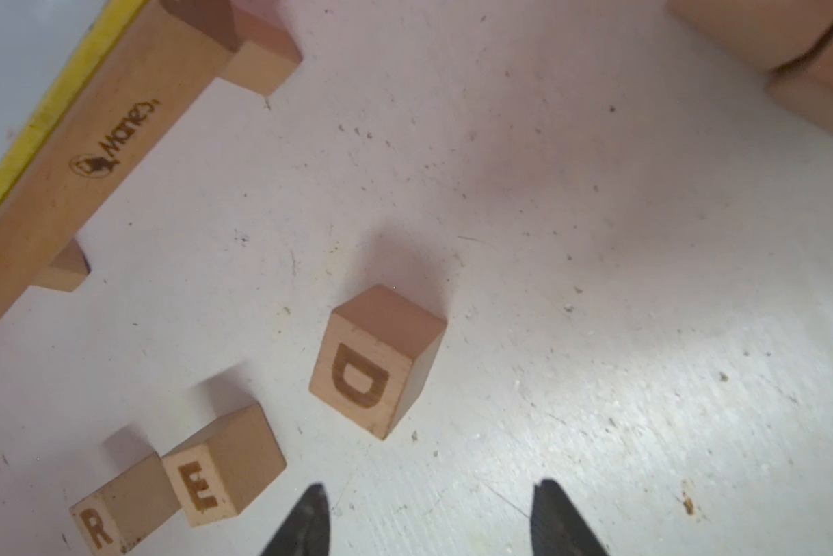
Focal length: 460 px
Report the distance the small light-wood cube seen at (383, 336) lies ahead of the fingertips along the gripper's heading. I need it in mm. 52 millimetres
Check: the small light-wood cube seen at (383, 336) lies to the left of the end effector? Yes
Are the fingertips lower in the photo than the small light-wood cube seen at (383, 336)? Yes
